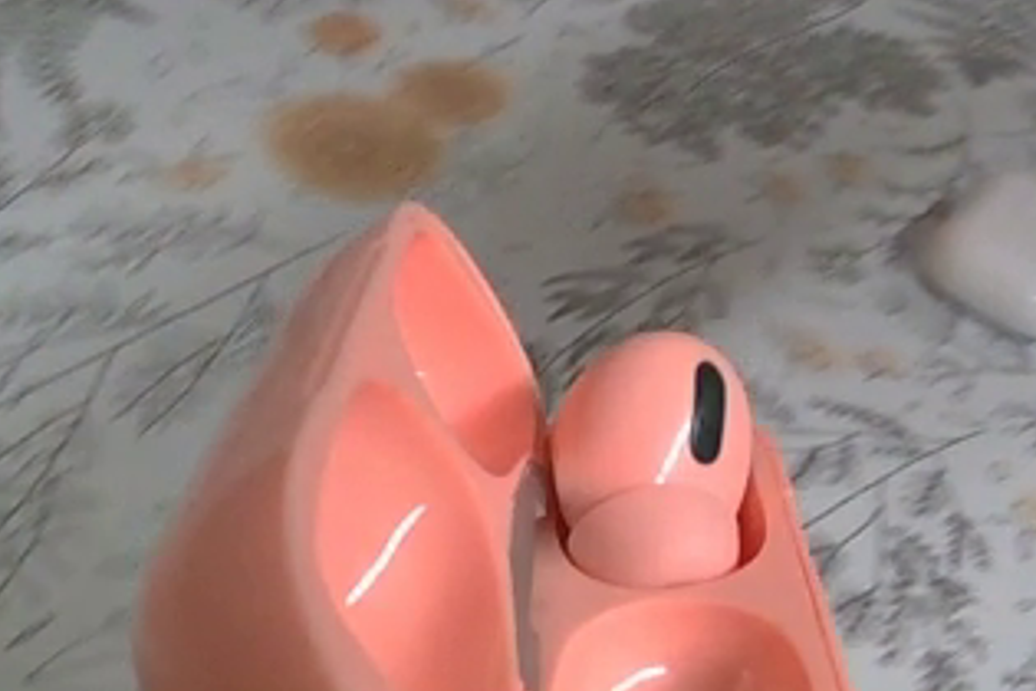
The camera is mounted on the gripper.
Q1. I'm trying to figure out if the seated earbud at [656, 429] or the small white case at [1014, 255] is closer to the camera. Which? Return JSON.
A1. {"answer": "seated earbud"}

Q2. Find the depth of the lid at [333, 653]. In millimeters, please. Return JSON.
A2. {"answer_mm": 52}

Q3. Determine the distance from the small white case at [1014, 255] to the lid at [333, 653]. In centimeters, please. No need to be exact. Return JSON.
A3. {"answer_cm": 32}

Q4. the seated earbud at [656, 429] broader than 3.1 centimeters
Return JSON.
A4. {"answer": false}

